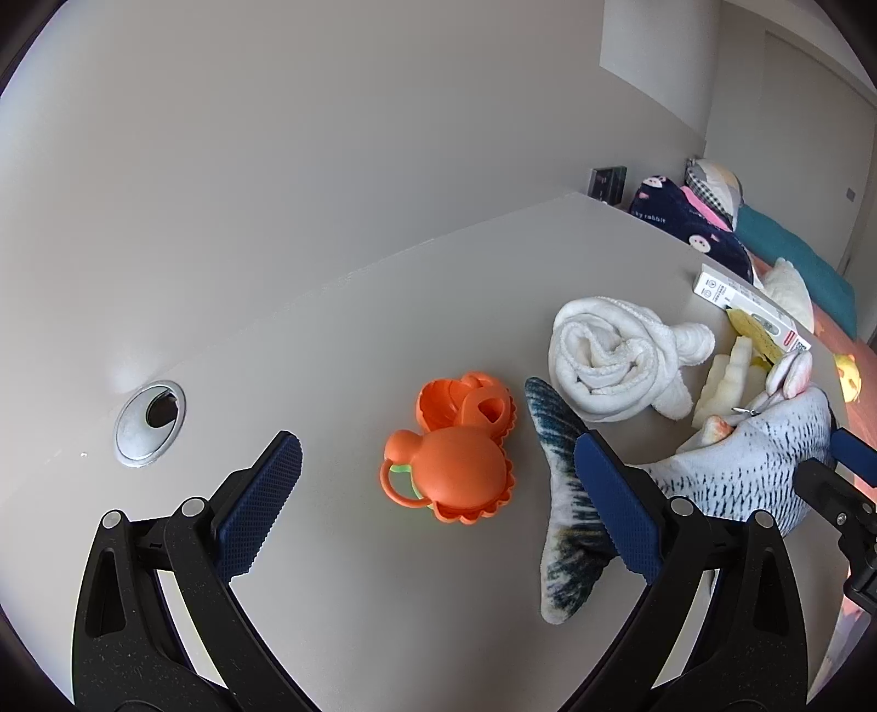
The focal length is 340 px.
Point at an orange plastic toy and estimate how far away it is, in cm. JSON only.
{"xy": [458, 465], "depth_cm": 12.0}
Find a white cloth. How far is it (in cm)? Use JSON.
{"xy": [616, 359], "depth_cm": 12.5}
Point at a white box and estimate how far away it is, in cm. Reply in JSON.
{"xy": [726, 292], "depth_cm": 24.9}
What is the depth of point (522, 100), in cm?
27.3
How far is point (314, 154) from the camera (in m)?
0.18
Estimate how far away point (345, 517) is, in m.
0.13
